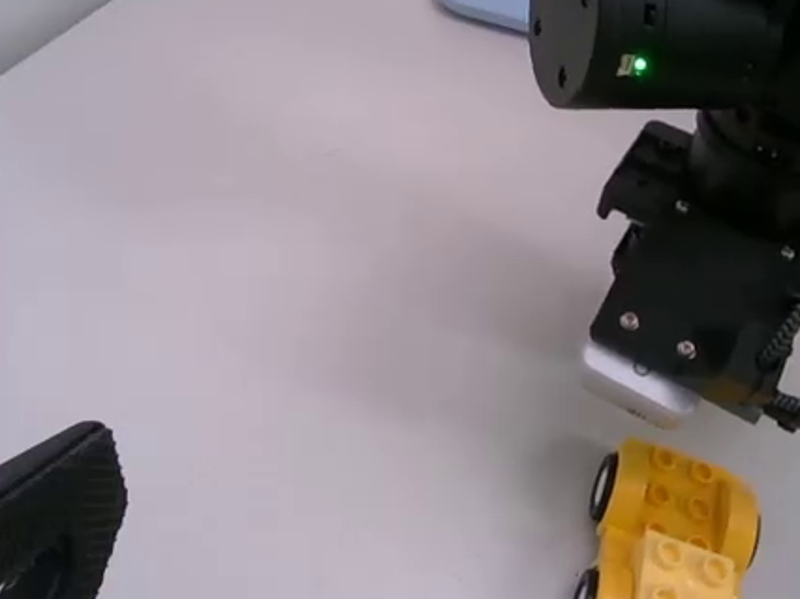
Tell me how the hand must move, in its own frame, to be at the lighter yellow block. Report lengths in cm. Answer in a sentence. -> The end effector reaches the lighter yellow block with its fingertips after moving 7.0 centimetres right, 15.5 centimetres down and 9.1 centimetres forward.
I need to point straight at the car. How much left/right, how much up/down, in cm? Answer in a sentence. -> The end effector points straight at the car after shifting 8.0 centimetres right and 16.4 centimetres down.
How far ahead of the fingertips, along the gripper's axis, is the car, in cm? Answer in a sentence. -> The axial distance from the jaws to the car is 13.5 centimetres.
